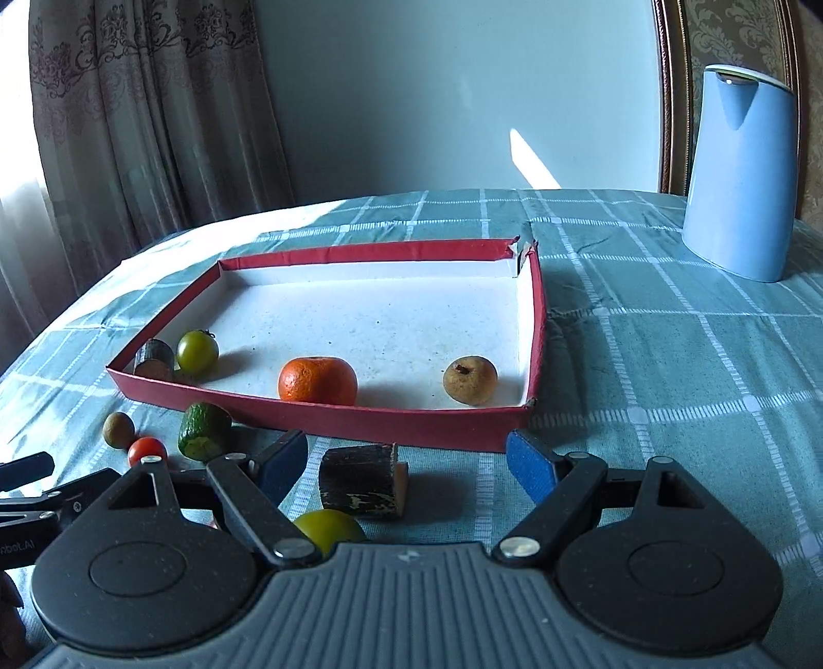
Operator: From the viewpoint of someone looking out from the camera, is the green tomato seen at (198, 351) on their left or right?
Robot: Left.
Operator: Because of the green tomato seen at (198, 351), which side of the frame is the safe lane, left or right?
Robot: Right.
